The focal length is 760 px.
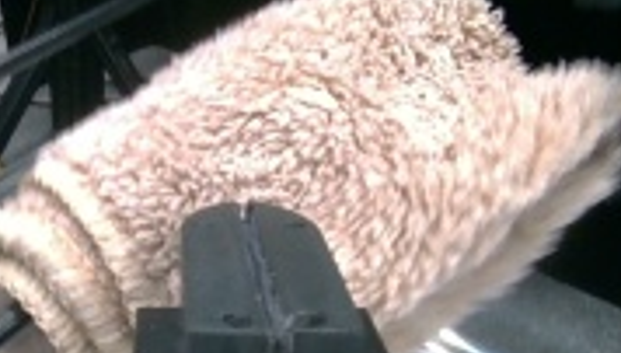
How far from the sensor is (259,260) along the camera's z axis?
0.096 metres

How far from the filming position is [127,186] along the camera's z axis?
0.130 meters

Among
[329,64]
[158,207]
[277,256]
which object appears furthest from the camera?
[329,64]

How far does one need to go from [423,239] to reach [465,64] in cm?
3.9

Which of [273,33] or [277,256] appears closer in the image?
[277,256]

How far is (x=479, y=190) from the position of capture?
154 mm

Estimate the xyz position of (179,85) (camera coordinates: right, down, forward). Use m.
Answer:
(-0.025, -0.017, 0.142)

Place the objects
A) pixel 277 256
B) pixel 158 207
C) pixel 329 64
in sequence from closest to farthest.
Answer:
pixel 277 256 → pixel 158 207 → pixel 329 64

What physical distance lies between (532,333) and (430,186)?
1.227 meters

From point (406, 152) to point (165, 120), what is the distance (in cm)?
4.7

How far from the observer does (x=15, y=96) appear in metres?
1.326

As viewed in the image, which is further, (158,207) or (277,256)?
(158,207)

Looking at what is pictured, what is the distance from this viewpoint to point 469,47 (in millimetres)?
167

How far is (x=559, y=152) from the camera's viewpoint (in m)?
0.161

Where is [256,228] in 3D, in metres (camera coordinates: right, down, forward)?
(-0.008, 0.007, 0.108)

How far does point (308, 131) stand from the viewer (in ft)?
0.483

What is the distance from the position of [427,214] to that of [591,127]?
4.0cm

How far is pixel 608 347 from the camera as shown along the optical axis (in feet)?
4.296

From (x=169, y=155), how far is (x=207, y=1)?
1.263m

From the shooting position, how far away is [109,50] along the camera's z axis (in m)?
1.372

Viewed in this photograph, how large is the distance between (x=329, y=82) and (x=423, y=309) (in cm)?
4.8

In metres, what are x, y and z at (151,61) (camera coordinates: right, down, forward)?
(-0.317, -0.228, 1.487)
